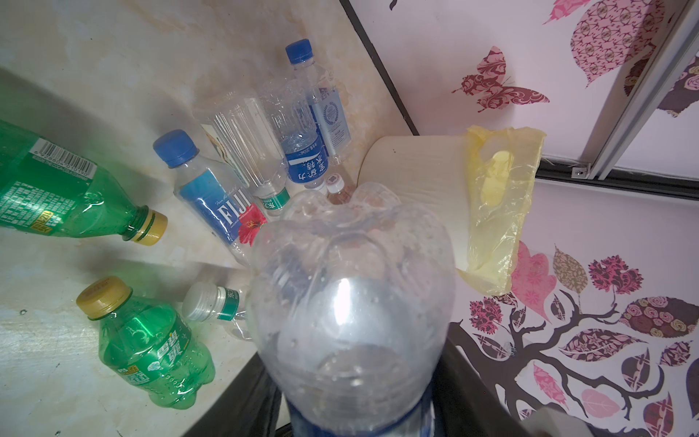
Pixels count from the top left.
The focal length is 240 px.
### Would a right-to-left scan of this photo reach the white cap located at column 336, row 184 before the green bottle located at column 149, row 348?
yes

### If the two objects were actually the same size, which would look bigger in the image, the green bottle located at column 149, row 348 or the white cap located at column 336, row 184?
the green bottle

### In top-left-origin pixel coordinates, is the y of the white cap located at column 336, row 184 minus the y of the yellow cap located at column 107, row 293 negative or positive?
negative

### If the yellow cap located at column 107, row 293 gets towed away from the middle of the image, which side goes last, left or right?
right

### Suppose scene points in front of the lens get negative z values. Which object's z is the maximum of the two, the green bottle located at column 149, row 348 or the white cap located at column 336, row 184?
the green bottle

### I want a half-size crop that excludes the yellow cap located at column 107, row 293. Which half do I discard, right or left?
left

